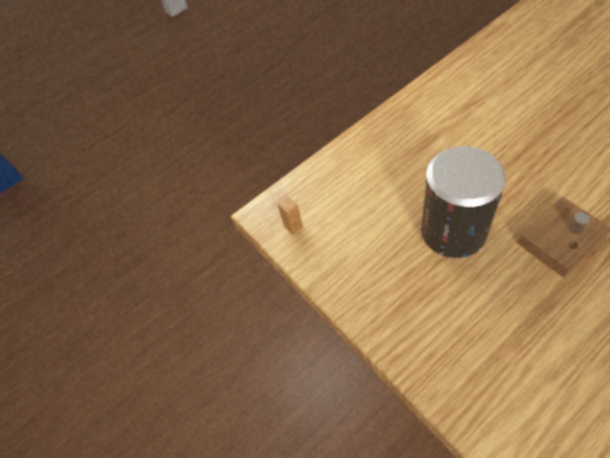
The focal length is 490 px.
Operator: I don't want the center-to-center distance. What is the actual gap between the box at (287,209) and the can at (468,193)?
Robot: 14cm.
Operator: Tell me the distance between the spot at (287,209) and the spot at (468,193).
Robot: 20cm.
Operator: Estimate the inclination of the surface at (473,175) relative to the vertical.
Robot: 90°.
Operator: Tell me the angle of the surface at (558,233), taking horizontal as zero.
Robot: 0°.
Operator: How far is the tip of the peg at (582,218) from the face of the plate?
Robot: 2cm.
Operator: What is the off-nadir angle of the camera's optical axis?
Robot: 34°.
